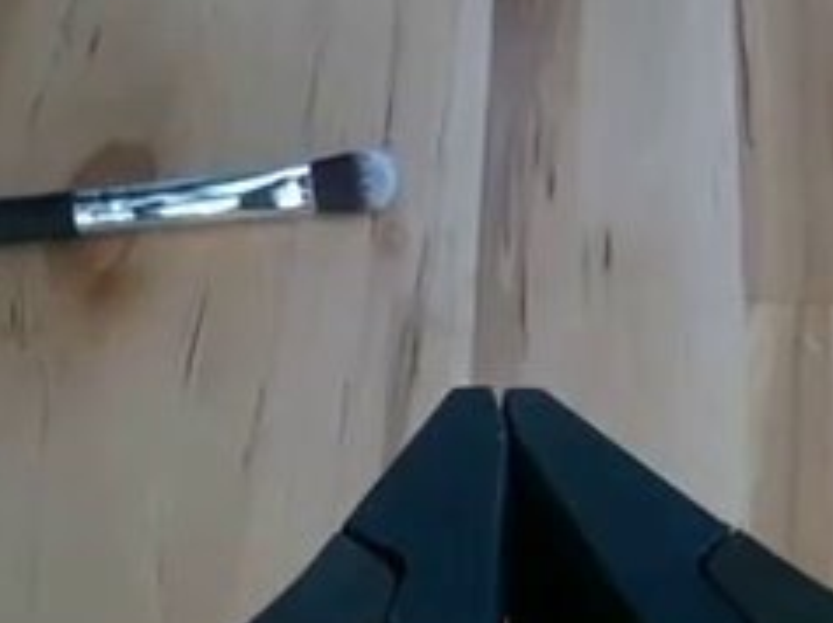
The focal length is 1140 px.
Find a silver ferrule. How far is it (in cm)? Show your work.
Position in the image: (232, 197)
Edges: (74, 216), (313, 188)
Size in pixels = sqrt((313 - 74)**2 + (216 - 188)**2) = 241 px
True size ~ 4.1 cm
Distance from the camera = focal length * true size / size in pixels = 1140 * 4.1 / 241 = 19.4 cm
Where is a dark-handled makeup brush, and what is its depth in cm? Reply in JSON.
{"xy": [341, 183], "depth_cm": 19.3}
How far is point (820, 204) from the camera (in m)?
0.193
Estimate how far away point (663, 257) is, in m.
0.190
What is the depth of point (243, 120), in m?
0.204
